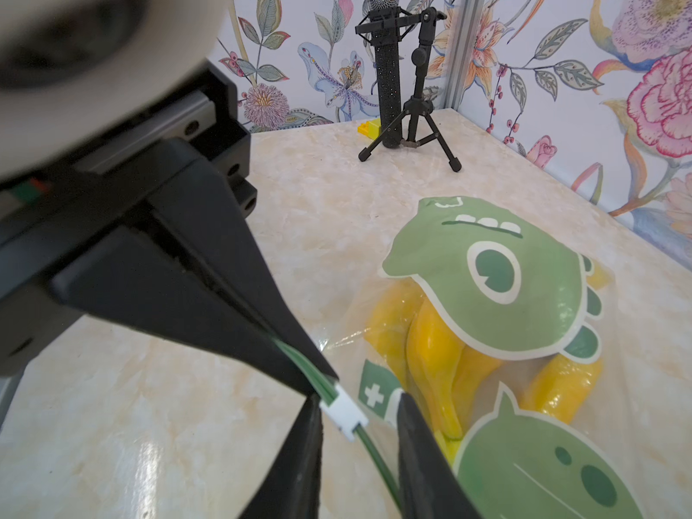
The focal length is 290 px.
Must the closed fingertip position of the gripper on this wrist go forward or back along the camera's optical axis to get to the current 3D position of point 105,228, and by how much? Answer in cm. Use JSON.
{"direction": "back", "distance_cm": 2.6}

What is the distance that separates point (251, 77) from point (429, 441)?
0.665m

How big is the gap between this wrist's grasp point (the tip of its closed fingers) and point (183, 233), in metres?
0.075

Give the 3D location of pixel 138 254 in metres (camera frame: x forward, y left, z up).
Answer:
(0.071, 0.048, 0.001)

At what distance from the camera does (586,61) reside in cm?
42.1

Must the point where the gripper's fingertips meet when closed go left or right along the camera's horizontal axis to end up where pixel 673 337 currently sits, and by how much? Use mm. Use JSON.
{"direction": "right", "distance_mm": 332}

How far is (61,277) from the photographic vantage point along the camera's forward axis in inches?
2.57

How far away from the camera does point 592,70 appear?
16.43 inches

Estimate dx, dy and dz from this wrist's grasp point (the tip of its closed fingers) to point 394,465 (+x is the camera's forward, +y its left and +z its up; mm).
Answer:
(63, -20, -57)

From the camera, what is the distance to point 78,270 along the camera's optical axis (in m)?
0.066

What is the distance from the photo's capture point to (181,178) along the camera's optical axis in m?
0.079

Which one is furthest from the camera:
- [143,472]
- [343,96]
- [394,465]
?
[343,96]

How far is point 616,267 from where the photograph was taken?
1.132 ft

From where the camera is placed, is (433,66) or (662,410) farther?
(433,66)

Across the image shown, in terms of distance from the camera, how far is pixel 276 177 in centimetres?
47.9

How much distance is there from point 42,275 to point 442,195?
0.452m

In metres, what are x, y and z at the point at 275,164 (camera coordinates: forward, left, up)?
(0.507, 0.121, 0.155)

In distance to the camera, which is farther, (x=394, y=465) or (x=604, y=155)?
(x=604, y=155)

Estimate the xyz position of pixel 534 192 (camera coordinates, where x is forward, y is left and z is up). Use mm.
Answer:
(452, -309, 103)

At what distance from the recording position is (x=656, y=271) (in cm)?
34.0

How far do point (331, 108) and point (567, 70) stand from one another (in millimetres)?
457

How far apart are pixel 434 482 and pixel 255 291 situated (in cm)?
6.1

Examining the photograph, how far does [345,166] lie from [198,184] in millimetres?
444

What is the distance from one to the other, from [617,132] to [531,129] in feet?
0.495

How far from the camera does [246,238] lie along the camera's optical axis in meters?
0.084

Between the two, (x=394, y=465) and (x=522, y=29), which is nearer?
(x=394, y=465)

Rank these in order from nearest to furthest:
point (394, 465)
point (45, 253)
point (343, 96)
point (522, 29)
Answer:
1. point (45, 253)
2. point (394, 465)
3. point (522, 29)
4. point (343, 96)
